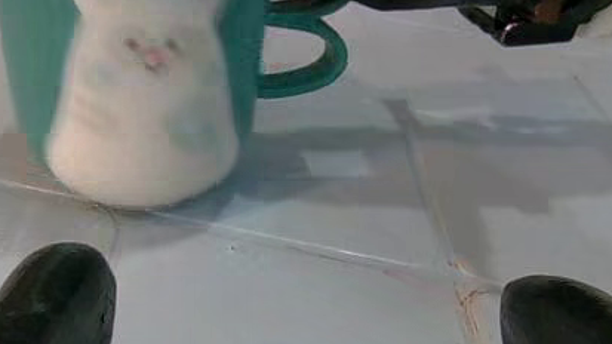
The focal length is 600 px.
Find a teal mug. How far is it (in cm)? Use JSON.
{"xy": [137, 8], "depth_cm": 14.1}
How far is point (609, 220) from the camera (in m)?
0.227
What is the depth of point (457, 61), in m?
0.319
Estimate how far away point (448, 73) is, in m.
0.307
